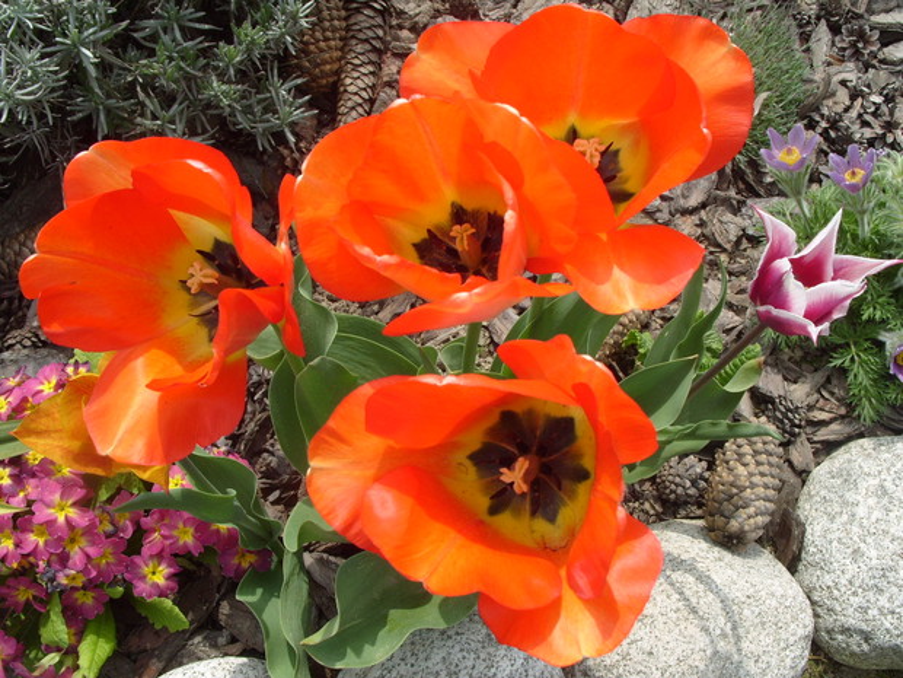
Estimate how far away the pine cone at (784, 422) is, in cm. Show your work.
Endpoints: (773, 398), (801, 434)
Actual span ≈ 3.2 cm
Span in the image = √((801 − 773)² + (434 − 398)²) = 46 px
Focal length ≈ 910 px
Depth = focal length × actual span ÷ span in the image = 910 × 3.2 ÷ 46 = 63.3 cm
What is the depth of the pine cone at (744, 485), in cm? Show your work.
Endpoints: (757, 437), (729, 548)
Actual span ≈ 7.3 cm
Span in the image = √((757 − 729)² + (548 − 437)²) = 114 px
Depth = focal length × actual span ÷ span in the image = 910 × 7.3 ÷ 114 = 58.3 cm
